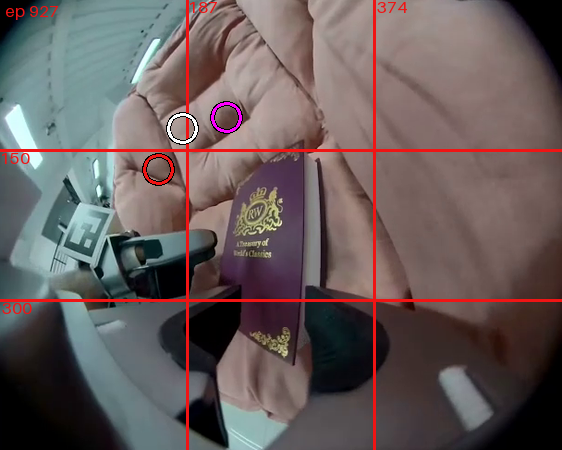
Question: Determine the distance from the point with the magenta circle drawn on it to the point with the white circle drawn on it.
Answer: 5.0 inches

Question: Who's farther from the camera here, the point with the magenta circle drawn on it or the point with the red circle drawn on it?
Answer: The point with the red circle drawn on it

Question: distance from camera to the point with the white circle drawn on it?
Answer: 9.7 inches

